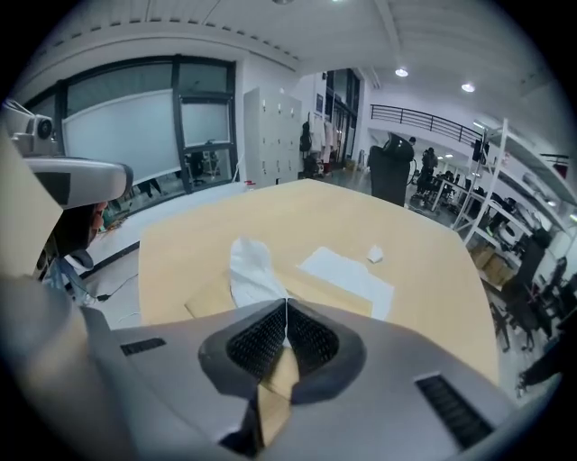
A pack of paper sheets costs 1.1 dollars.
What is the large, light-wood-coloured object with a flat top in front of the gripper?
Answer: A table.
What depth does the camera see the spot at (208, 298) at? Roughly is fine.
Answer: roughly 8 inches
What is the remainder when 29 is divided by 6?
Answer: The remainder when 29 is divided by 6 is 5.
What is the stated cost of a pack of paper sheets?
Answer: A pack of paper sheets costs 1.1 dollars.
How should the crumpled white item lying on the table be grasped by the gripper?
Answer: Gently, with a light pinch.
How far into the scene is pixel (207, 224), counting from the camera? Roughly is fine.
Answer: roughly 16 inches
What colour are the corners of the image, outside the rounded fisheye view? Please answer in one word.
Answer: Black.
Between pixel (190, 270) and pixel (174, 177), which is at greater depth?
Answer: pixel (174, 177)
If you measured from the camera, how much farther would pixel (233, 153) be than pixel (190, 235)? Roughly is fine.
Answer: roughly 67 inches
